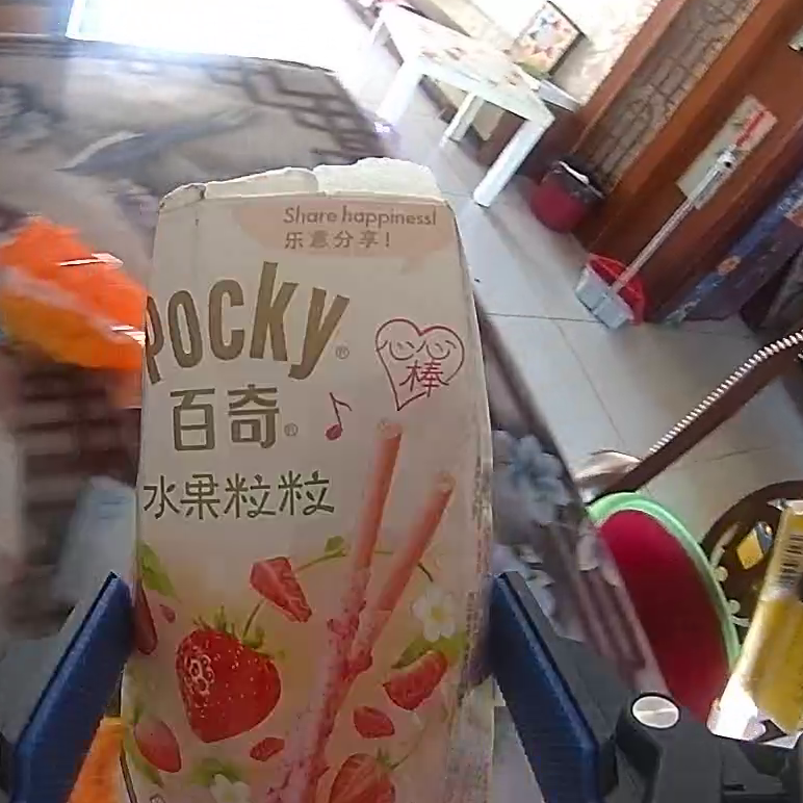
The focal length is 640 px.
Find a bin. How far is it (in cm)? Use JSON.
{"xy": [663, 610], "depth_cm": 57.5}
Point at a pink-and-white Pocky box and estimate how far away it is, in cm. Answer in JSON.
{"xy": [309, 537], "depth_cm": 10.0}
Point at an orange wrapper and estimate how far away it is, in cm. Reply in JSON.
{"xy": [59, 298], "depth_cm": 25.3}
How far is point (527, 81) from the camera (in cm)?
209.6
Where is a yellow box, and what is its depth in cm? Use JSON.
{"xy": [798, 620], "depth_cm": 24.8}
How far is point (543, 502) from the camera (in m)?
0.377
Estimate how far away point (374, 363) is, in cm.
10.2
